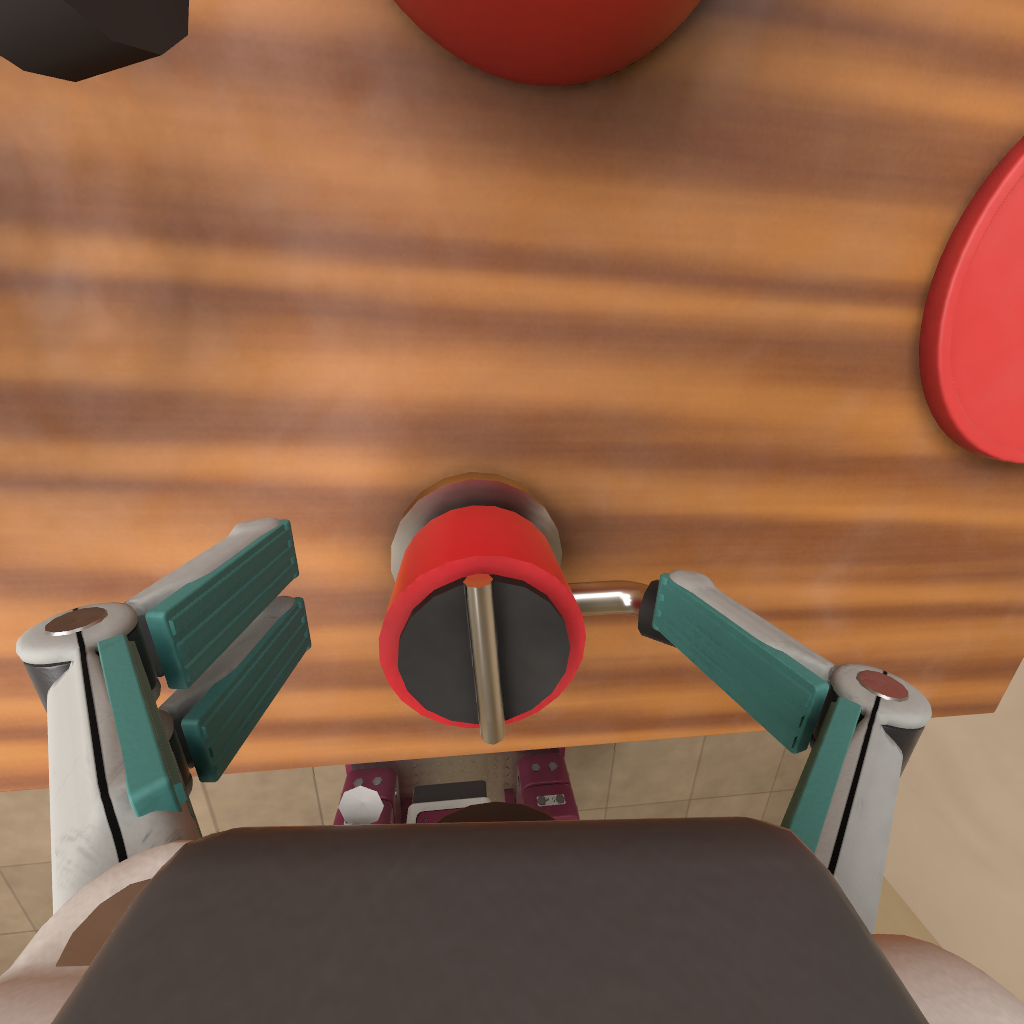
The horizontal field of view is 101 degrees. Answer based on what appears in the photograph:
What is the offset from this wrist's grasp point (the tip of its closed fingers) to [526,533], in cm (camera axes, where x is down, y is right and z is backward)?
(-1.6, 1.1, -1.5)

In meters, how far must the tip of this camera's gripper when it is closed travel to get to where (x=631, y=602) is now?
0.050

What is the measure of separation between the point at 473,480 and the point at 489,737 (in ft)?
0.308

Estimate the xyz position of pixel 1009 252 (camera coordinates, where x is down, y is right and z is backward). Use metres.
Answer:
(-0.106, 0.203, -0.170)

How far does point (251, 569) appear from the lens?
0.102 m

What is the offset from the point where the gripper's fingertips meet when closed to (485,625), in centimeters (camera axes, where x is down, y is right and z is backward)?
(0.7, -0.2, 1.7)

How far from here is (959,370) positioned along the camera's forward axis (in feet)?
0.607

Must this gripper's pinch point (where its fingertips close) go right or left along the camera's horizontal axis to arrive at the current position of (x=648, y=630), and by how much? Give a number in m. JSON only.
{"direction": "right", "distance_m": 0.050}

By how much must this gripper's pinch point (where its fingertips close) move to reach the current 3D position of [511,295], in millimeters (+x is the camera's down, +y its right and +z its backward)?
(-107, 5, -31)

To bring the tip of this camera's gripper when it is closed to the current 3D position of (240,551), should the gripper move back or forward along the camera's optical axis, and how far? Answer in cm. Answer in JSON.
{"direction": "back", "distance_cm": 3.0}

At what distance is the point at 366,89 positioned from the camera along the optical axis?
13.6 centimetres

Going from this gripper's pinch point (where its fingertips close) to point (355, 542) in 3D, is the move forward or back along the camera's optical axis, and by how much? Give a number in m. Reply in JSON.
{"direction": "forward", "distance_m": 0.058}

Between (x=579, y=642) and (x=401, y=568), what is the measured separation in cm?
6.4

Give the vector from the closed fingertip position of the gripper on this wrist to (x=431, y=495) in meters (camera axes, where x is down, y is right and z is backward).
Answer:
(-0.030, -0.028, -0.042)

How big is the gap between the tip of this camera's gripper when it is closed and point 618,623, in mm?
114

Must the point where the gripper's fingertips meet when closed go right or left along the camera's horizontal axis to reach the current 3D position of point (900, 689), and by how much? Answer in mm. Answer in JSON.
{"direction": "right", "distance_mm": 79}

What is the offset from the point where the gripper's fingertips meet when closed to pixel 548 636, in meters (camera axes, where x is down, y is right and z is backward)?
(0.014, 0.016, 0.005)

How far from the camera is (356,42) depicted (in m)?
0.132

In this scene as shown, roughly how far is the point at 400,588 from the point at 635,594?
7.9cm

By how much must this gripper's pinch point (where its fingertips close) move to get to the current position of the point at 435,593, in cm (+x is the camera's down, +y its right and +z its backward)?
(0.0, -1.6, 1.2)
